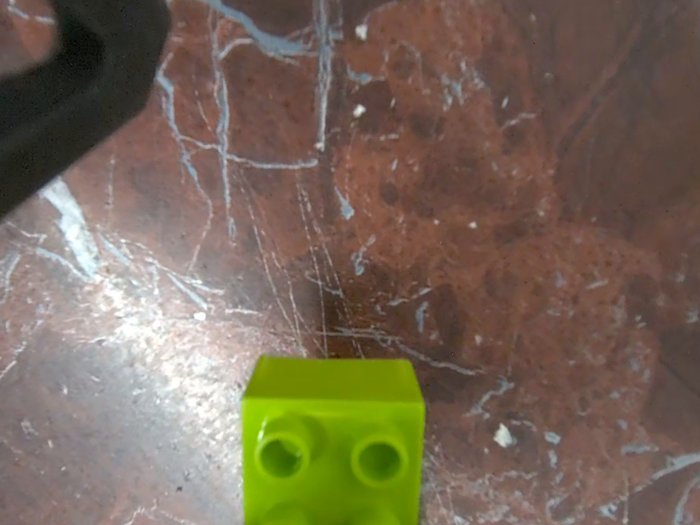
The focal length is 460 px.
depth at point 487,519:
12.9 cm.
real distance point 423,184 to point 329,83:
3.1 cm.
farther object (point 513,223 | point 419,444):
Point 513,223.
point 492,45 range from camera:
10.6 cm.
